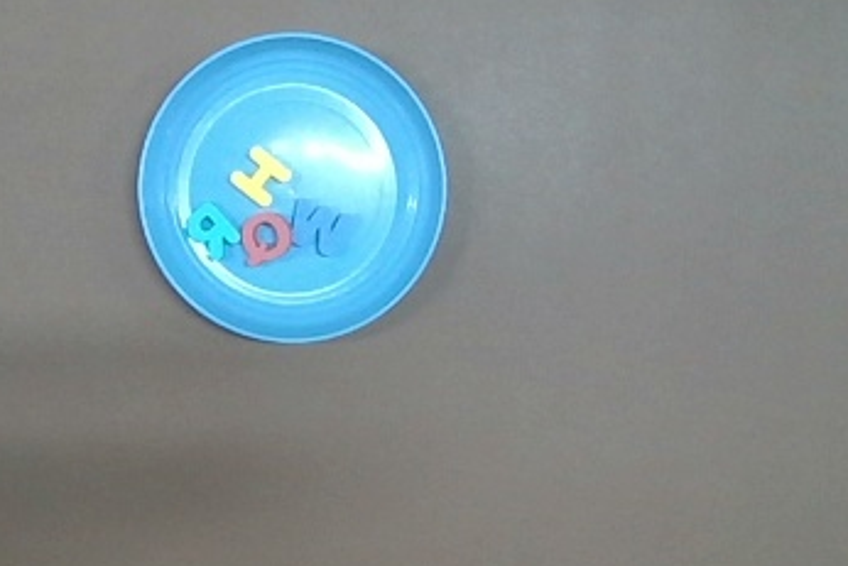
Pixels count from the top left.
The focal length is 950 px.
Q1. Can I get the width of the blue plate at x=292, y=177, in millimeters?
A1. 195 millimeters

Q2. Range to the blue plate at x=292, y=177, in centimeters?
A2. 62.3 centimeters

